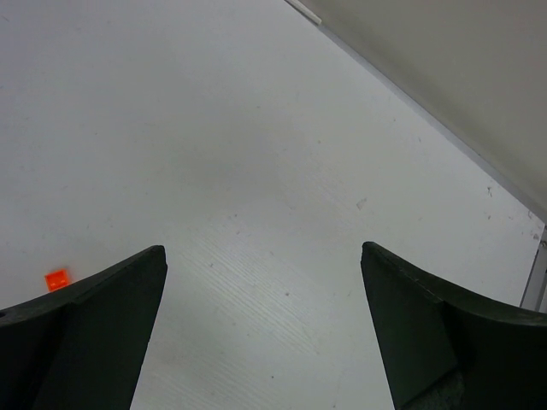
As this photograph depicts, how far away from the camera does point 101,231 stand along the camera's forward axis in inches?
12.84

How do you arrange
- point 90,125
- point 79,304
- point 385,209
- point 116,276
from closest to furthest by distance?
point 79,304, point 116,276, point 90,125, point 385,209

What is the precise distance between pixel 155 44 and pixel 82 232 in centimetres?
23.1

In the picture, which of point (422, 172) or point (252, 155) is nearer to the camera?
point (252, 155)

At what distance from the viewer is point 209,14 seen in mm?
425

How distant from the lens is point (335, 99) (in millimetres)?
449

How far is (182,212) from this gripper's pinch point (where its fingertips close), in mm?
225

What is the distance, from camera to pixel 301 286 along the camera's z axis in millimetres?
372

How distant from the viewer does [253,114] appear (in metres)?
0.41

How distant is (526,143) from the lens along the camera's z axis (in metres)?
0.46

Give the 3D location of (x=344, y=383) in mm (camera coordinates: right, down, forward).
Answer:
(75, 188, 359)

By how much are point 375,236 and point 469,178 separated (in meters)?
0.19

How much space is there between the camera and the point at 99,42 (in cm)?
37.3

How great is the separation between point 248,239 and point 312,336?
4.90 inches

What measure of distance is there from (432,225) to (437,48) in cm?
23.0

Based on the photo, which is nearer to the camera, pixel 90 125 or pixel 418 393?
pixel 418 393

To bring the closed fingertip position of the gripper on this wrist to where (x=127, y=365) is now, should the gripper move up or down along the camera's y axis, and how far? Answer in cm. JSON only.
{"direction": "down", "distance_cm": 3.2}

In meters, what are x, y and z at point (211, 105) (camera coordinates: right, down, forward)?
(-0.074, -0.119, 0.394)

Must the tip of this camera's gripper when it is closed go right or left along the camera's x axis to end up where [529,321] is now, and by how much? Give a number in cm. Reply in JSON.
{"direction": "right", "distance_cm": 5.2}

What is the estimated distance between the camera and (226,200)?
0.37m

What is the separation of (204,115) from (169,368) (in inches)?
10.54

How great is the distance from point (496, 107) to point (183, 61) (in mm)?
408

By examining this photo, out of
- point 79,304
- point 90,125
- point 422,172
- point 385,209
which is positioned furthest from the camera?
point 422,172

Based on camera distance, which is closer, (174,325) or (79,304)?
(79,304)

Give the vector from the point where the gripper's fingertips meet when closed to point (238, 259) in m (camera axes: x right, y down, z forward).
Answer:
(-0.034, 0.036, 0.209)

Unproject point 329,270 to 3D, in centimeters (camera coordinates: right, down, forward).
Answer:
(6.2, 7.2, 38.6)

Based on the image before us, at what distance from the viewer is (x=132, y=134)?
358 mm
